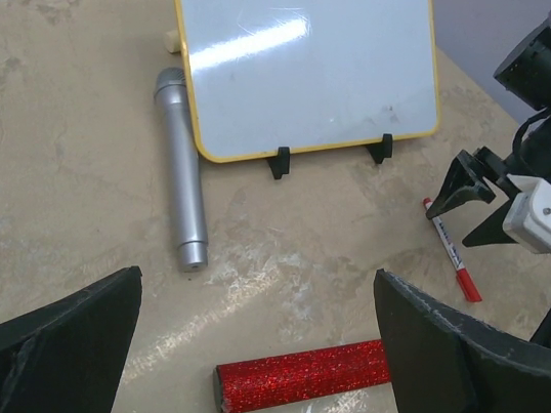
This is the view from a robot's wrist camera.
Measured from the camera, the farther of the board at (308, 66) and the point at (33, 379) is the board at (308, 66).
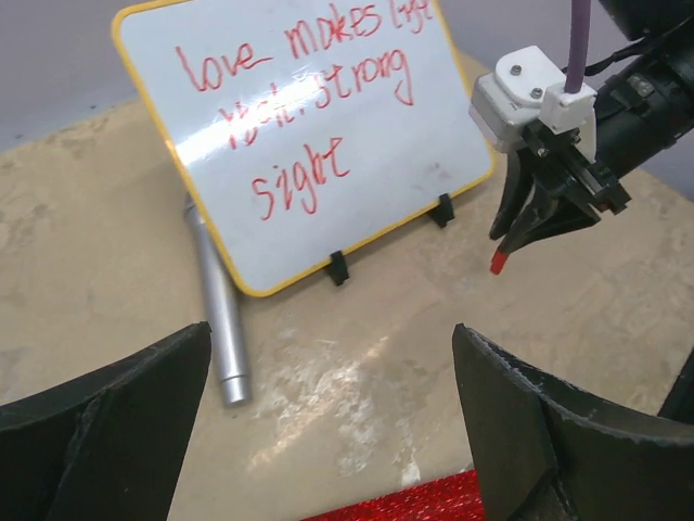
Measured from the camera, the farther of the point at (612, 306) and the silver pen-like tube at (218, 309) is the point at (612, 306).
